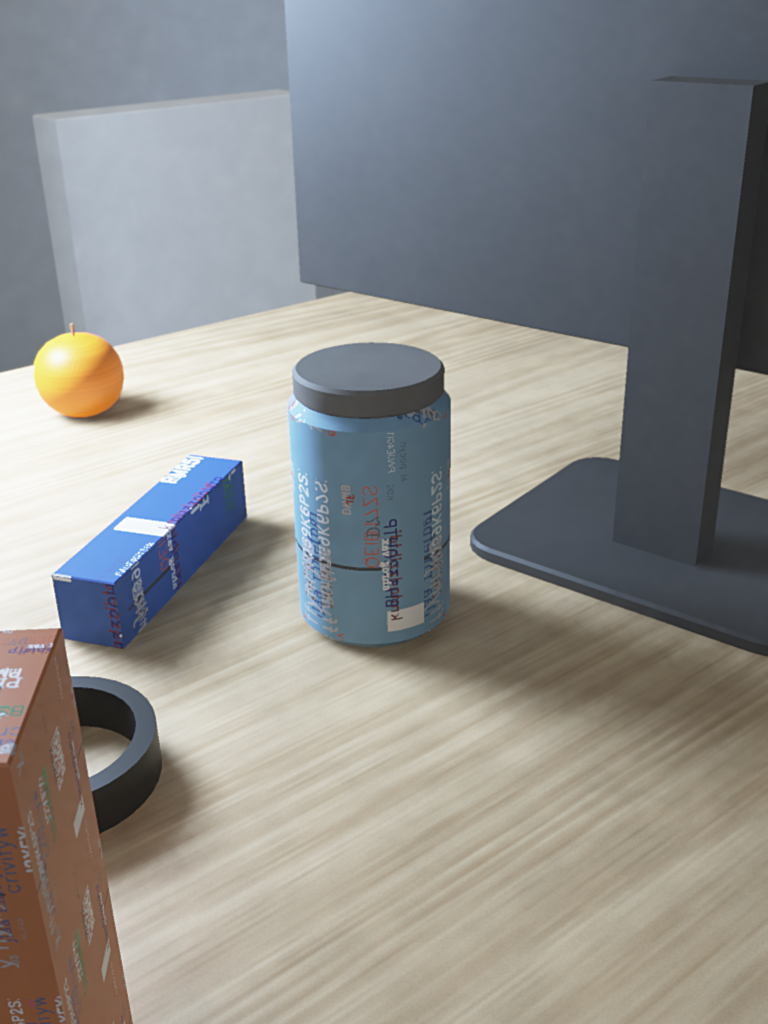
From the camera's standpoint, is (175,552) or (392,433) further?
(175,552)

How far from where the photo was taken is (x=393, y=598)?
1.947ft

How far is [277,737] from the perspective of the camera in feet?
1.78

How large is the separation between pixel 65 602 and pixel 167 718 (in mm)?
101

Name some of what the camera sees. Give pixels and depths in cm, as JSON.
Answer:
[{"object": "jar", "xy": [371, 491], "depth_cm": 56.3}]

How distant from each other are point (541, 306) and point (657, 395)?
103 millimetres

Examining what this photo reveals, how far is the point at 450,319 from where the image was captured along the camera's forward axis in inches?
45.42

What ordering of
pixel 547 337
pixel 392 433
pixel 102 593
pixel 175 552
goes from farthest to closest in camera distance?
pixel 547 337 > pixel 175 552 > pixel 102 593 > pixel 392 433

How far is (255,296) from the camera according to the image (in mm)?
2570

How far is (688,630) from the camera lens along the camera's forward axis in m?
0.62

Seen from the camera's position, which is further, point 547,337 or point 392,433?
point 547,337

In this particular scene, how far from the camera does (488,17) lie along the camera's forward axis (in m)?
0.65

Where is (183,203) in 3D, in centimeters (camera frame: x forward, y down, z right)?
(237.6, -66.0, -42.9)

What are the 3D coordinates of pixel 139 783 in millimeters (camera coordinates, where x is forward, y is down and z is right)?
(497, 121, -109)

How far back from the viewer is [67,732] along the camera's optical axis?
31.9 cm

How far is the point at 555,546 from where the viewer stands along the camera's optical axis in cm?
69.1

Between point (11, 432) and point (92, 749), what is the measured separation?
17.19 inches

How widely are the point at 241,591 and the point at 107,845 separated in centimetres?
21.5
